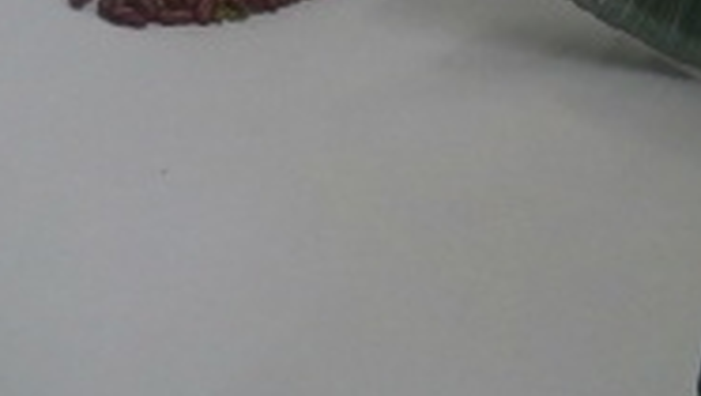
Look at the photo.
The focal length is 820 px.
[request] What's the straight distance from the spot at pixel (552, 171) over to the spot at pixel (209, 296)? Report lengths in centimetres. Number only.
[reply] 16.3
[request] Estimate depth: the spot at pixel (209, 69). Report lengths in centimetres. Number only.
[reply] 33.4
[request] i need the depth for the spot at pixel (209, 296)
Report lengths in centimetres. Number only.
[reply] 23.4
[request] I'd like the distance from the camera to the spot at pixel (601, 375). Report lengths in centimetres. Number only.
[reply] 25.3
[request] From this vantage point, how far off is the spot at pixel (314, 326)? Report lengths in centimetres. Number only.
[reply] 23.6
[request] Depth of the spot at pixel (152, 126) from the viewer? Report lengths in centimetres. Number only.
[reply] 29.3
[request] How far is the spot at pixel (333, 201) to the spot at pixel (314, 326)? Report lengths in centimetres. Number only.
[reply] 6.1
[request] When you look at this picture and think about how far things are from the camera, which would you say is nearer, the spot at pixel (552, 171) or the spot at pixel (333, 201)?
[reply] spot at pixel (333, 201)
